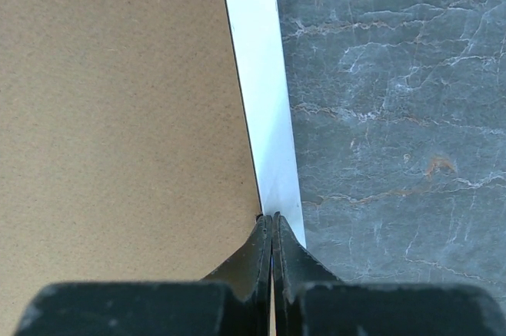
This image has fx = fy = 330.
[INFO] side shift to align with the thin brown backing board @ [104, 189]: left 73 mm
[INFO] forward gap from fingertips along the gripper's axis to the thin brown backing board: 8 mm
